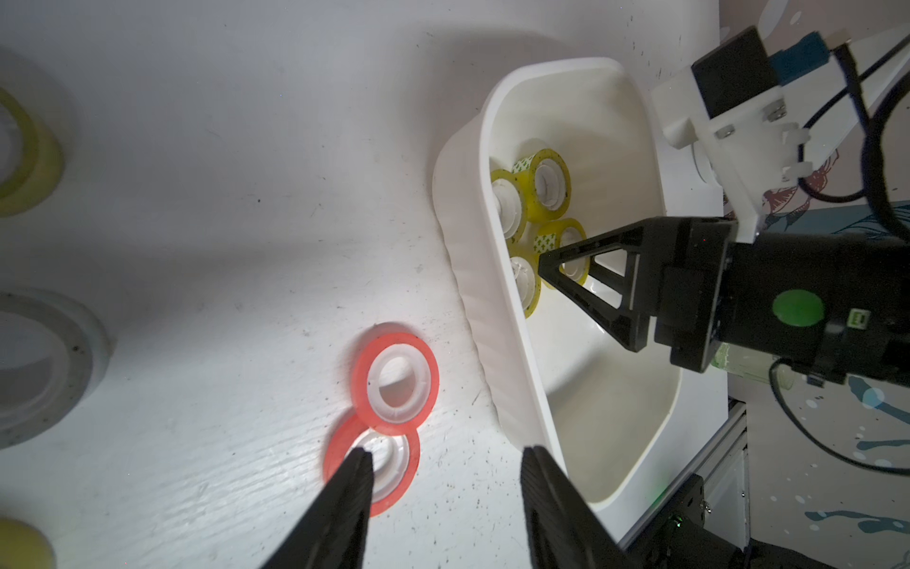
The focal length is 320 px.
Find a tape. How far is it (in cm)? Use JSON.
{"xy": [541, 172], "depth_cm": 23.9}
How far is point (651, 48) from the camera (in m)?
0.353
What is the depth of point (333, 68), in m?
0.166
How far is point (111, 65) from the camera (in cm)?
12.1
